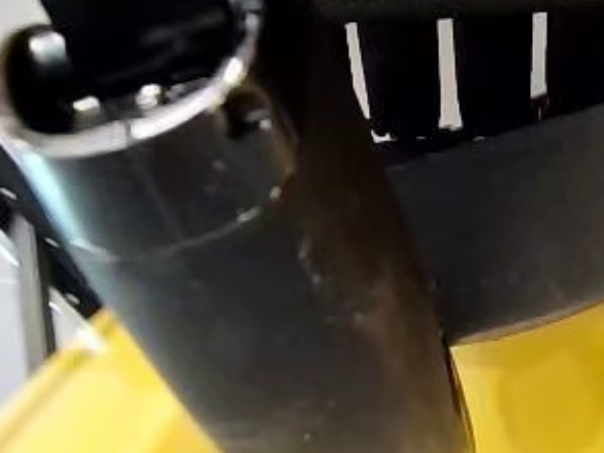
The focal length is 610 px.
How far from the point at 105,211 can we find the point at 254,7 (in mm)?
21

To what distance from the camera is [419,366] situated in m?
0.07

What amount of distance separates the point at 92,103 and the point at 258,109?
15mm

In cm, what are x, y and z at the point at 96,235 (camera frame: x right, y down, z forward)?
(-1.7, 0.1, 5.7)

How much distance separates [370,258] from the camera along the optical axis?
0.06 m

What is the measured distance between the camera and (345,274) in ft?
0.19

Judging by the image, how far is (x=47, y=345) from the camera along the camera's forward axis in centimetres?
65.0

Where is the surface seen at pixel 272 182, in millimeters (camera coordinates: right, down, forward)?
(-2, -4, 54)

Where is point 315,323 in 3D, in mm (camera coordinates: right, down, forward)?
(1, 9, 59)

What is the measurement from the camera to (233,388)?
6.2cm

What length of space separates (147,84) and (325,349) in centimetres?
2.9

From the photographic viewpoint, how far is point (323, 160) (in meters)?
0.06

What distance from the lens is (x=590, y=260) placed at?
7.5 centimetres

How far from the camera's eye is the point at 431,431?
0.07m

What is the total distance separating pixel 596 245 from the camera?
0.246 feet

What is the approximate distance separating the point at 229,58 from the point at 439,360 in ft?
0.13
